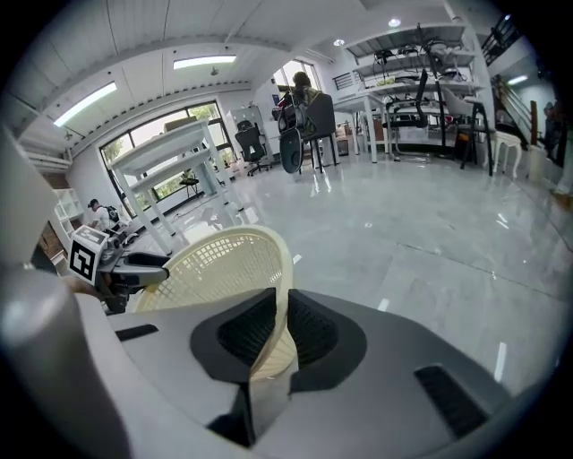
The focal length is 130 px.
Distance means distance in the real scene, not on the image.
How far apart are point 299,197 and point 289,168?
0.570m

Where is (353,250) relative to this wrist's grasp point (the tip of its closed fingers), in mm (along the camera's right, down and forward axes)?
(254, 38, 339)

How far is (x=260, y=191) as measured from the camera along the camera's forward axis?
1.563 metres

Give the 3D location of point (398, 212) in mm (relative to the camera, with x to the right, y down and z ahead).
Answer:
(543, -56, 523)

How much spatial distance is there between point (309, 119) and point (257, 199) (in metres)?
0.984

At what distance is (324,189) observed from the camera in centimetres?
101.3

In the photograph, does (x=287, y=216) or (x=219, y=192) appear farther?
(x=219, y=192)

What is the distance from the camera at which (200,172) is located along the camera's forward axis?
8.193ft

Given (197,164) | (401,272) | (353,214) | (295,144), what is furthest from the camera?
(295,144)

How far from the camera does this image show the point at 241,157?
11.922ft

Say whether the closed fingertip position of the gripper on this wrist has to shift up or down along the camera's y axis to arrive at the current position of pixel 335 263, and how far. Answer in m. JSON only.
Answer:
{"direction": "down", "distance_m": 0.075}

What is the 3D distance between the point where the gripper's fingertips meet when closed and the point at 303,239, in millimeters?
486

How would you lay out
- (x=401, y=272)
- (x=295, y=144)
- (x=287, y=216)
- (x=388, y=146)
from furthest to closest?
1. (x=388, y=146)
2. (x=295, y=144)
3. (x=287, y=216)
4. (x=401, y=272)

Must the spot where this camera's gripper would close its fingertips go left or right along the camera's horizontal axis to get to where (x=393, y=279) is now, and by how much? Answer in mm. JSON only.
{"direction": "right", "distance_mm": 318}

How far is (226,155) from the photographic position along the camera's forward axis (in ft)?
12.638

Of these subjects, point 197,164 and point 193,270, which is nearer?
point 193,270

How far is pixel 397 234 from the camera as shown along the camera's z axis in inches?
16.85

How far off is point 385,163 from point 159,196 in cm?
488.1

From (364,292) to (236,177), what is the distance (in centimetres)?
412.6

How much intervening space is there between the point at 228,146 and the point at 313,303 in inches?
190.91

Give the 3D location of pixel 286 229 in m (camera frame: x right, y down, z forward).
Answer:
(0.012, 0.021, 0.699)

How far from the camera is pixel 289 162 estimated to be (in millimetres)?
1438

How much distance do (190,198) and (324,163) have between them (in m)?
3.526

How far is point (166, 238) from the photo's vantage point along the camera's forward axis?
1242 mm

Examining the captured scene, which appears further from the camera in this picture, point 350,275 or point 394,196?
point 394,196

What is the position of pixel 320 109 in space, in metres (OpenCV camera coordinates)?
(0.363, -1.146, 1.083)

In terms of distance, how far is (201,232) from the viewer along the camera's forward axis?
1041 millimetres
